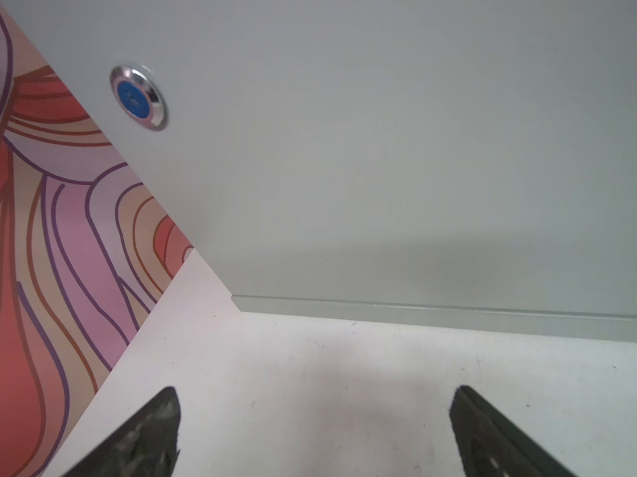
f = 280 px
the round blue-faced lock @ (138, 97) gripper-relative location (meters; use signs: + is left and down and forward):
(+0.082, -0.087, +0.086)
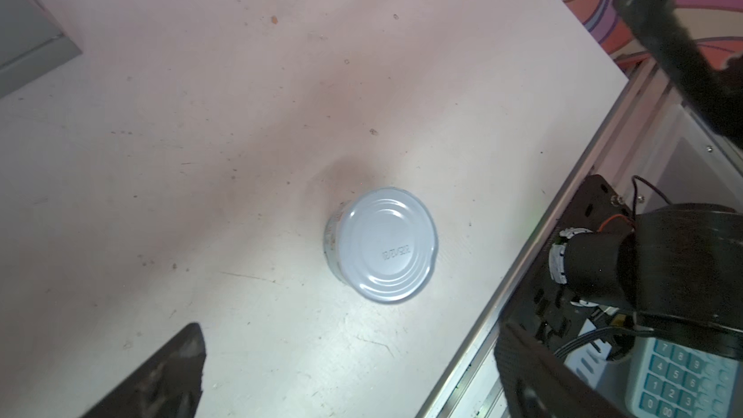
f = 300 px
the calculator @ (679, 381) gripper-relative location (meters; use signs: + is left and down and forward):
(-0.323, +0.216, +0.110)
